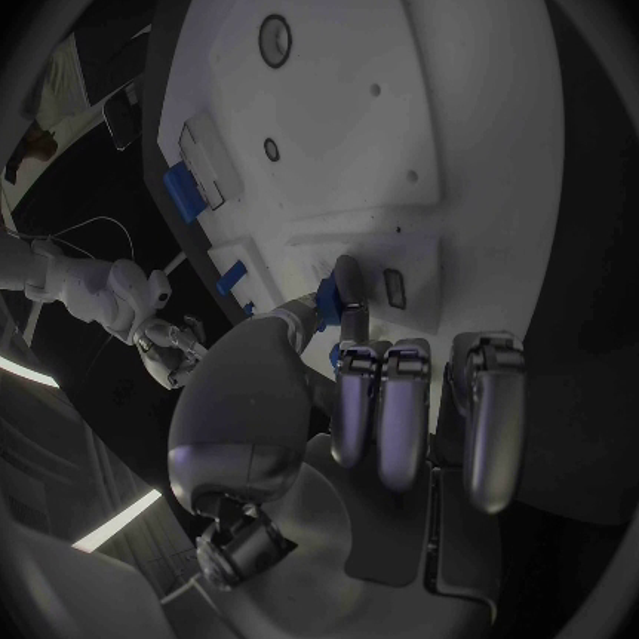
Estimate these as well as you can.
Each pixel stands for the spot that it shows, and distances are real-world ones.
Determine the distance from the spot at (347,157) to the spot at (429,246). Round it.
~5 cm
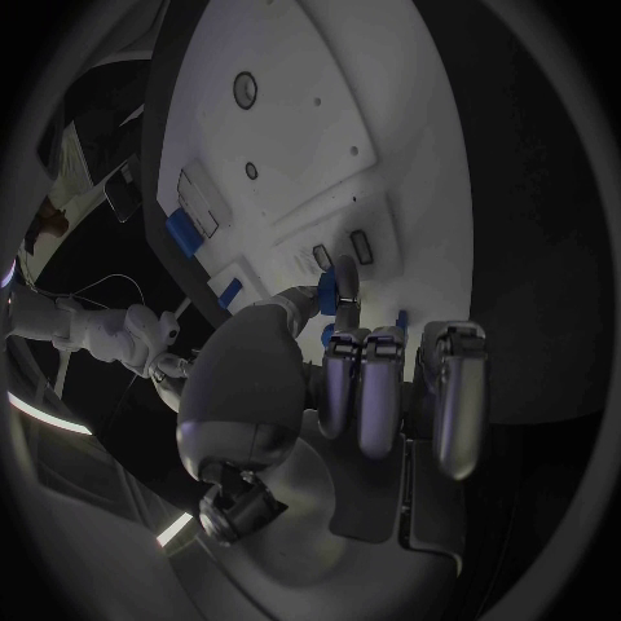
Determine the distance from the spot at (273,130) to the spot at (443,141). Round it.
~10 cm
